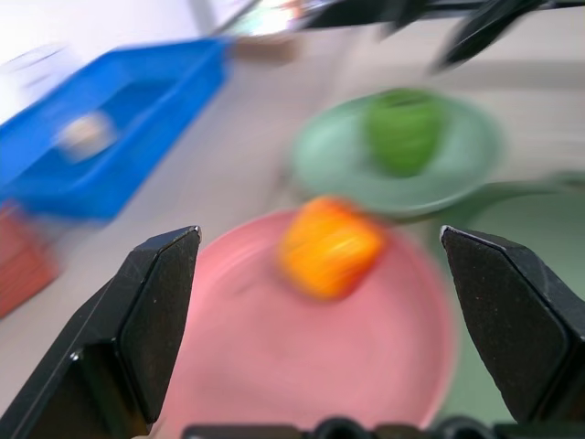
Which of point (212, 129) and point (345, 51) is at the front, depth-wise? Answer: Point (212, 129).
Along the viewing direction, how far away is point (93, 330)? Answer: 0.060 meters.
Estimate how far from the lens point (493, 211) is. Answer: 0.284 meters.
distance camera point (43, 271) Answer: 0.326 meters.
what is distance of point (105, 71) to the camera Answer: 0.594 meters.
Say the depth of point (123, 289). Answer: 0.067 meters.
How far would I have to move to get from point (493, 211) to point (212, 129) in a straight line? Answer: 0.359 meters.
